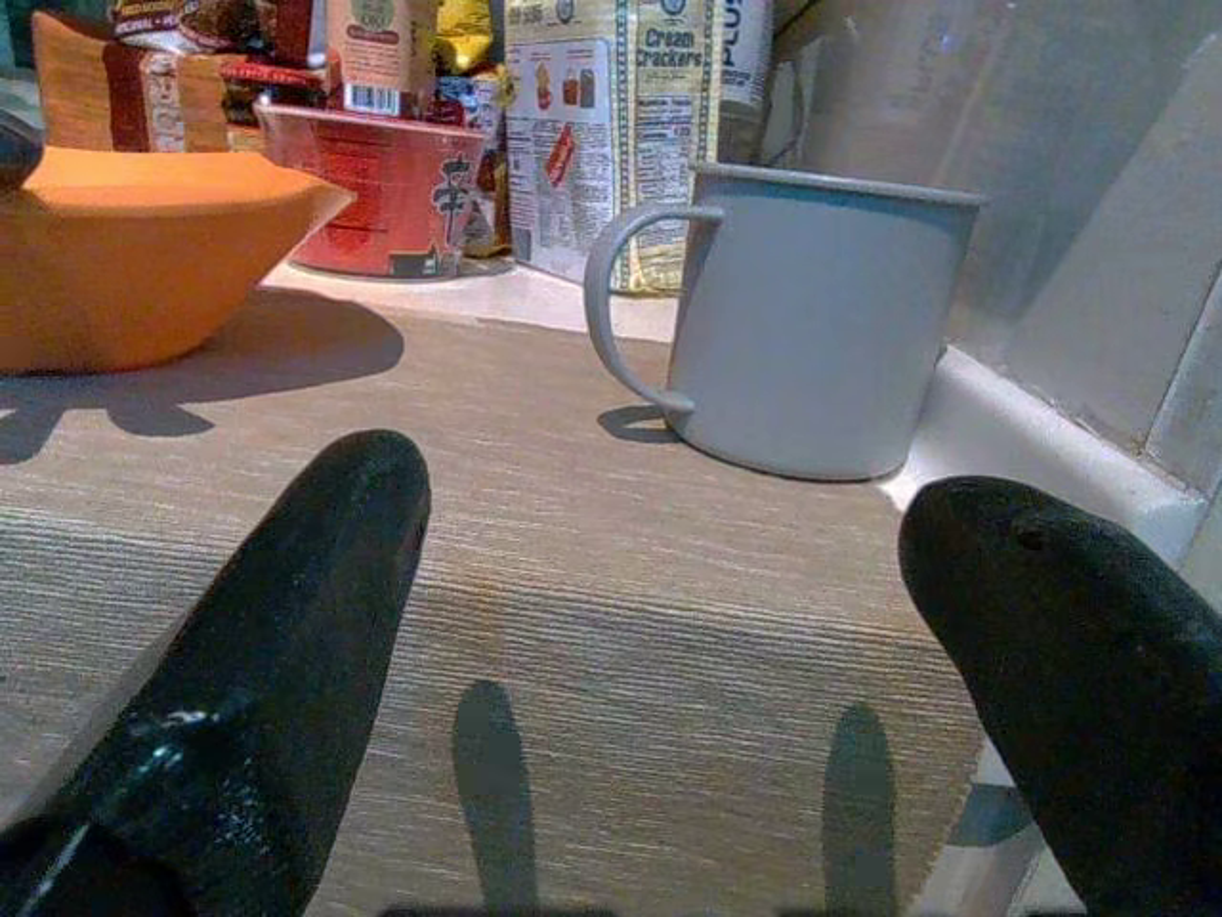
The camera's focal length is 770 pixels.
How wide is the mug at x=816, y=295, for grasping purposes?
98 mm
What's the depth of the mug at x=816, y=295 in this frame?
199 mm
